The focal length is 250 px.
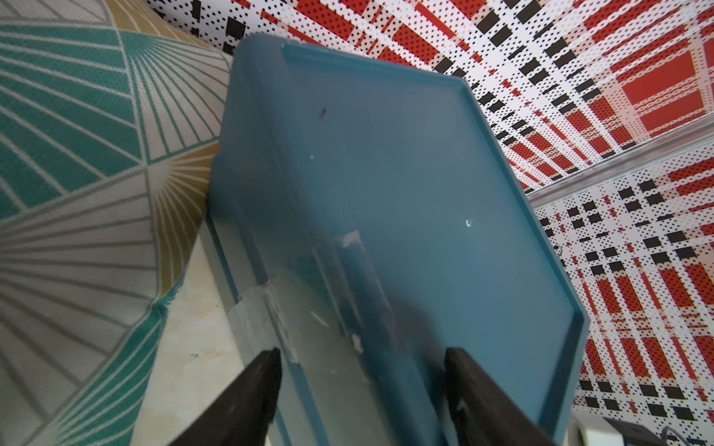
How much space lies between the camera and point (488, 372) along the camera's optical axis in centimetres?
10.9

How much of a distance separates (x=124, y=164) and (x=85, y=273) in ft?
0.17

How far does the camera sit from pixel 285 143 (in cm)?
9.3

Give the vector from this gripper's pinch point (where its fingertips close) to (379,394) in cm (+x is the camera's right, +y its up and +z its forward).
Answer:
(0.6, -0.2, -1.5)

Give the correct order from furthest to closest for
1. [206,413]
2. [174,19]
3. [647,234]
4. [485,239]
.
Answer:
[647,234], [174,19], [485,239], [206,413]

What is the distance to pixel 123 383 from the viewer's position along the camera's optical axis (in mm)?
125

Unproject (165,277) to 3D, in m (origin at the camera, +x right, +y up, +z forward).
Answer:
(-0.117, -0.032, 0.150)

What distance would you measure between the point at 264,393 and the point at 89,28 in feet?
0.61

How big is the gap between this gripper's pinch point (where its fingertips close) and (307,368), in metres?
0.04

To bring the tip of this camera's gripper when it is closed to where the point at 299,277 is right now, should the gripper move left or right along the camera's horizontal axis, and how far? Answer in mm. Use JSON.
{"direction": "left", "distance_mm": 25}

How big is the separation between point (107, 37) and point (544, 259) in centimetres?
29.7

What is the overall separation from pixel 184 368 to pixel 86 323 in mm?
137

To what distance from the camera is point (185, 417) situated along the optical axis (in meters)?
0.21

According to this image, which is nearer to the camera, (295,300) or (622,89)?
(295,300)

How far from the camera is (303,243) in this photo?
0.300ft

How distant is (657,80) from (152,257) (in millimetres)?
681

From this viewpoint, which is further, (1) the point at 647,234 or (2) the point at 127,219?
(1) the point at 647,234

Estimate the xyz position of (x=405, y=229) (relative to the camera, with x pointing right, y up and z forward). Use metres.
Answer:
(0.020, -0.004, 0.111)

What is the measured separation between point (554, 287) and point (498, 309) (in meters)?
0.08

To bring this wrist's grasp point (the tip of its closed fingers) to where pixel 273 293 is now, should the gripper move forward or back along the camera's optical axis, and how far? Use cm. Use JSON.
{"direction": "forward", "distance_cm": 3.3}

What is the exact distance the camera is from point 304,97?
104 mm

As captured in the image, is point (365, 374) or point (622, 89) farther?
point (622, 89)

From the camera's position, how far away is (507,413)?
6.3 cm

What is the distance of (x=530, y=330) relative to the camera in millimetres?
141

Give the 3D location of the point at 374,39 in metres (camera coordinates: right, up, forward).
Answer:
(0.018, 0.219, 0.324)

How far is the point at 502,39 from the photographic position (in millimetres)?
332

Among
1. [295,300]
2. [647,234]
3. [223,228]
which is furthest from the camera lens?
[647,234]
